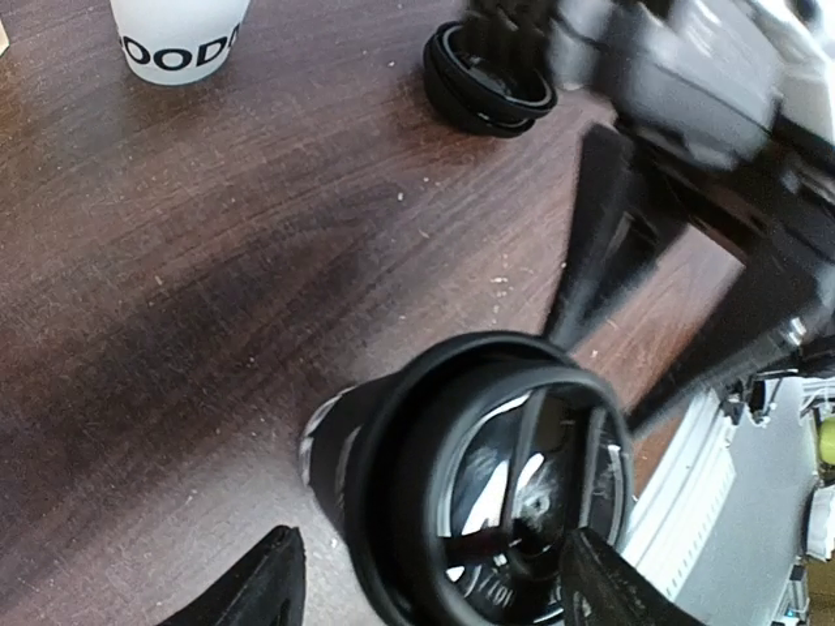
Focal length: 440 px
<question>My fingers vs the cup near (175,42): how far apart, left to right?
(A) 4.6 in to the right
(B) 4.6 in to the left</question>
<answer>B</answer>
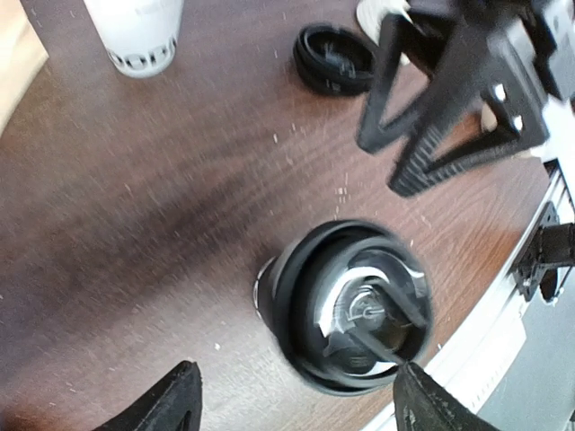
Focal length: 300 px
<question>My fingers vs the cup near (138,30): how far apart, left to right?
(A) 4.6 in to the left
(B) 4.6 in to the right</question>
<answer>A</answer>
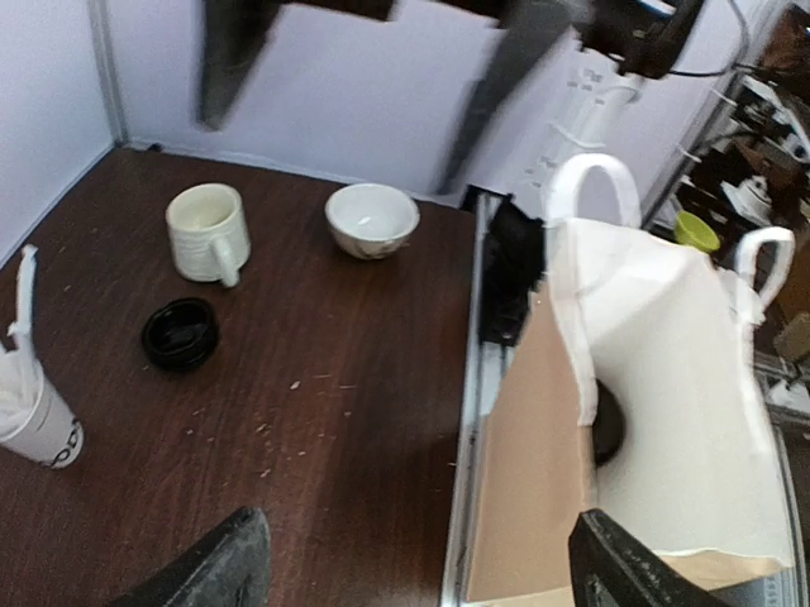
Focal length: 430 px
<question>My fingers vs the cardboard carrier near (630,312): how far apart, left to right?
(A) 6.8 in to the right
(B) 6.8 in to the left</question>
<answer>A</answer>
